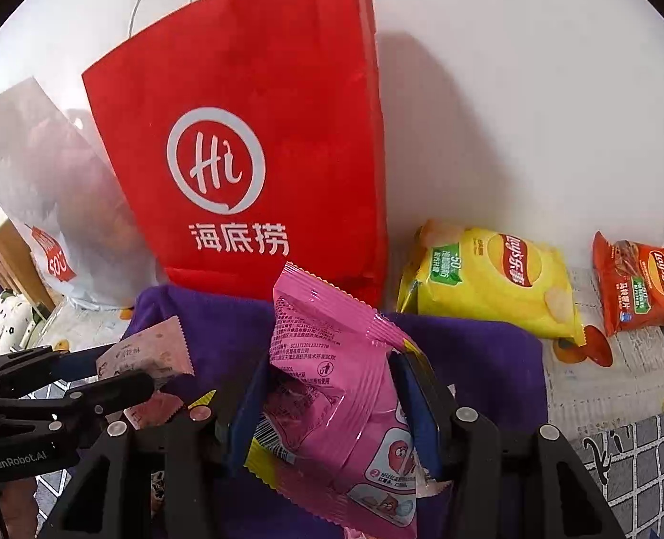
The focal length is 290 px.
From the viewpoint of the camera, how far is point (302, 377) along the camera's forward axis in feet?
0.339

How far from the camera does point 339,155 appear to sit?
164 millimetres

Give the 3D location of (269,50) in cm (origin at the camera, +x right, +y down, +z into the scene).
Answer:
(-3.4, -12.2, 12.6)

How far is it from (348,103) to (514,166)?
209 mm

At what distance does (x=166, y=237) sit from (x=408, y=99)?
0.262 meters

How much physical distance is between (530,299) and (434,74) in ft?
0.719

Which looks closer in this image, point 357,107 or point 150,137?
point 357,107

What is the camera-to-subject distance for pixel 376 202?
183mm

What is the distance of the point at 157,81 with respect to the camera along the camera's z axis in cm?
14.4

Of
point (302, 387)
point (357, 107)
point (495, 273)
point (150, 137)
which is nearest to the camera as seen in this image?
point (302, 387)

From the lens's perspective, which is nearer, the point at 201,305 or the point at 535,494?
the point at 535,494

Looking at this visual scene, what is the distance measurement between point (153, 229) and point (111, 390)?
0.178 metres

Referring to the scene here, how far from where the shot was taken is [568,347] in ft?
0.678

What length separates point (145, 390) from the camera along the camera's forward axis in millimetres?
126

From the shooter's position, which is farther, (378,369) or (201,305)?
(201,305)

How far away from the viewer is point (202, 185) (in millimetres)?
201

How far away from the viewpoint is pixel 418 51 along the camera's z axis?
201mm

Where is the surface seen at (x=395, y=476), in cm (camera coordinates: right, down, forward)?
(2.3, 7.3, 8.3)

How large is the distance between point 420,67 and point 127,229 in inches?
13.40

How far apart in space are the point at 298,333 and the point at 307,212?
10.3 centimetres

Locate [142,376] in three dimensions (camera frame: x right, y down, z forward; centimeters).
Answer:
(-10.3, 5.6, 12.7)

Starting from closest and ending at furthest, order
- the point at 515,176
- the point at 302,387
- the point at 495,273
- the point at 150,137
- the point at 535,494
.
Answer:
the point at 535,494 < the point at 302,387 < the point at 150,137 < the point at 495,273 < the point at 515,176

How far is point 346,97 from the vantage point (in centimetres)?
13.9
